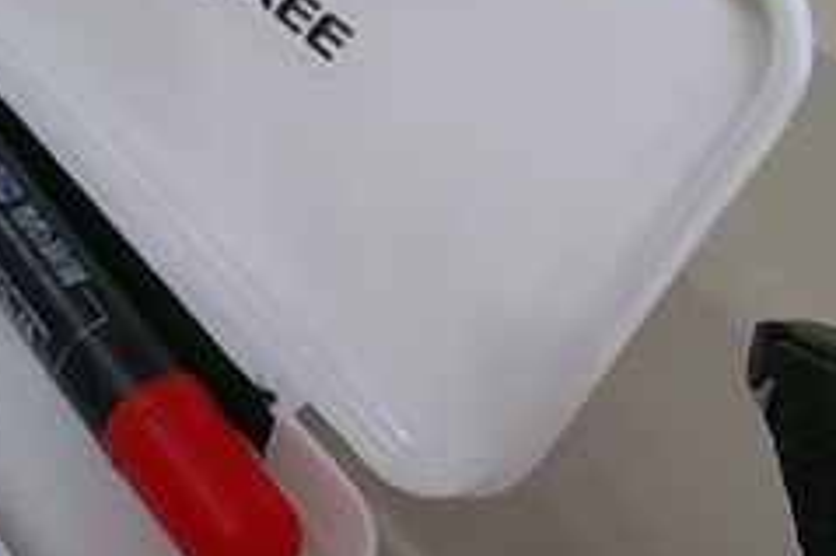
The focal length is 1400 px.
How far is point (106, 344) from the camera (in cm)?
18.4
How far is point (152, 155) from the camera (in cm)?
20.7
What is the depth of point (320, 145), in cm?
18.8
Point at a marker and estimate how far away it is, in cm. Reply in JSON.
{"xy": [190, 466], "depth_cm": 17.2}
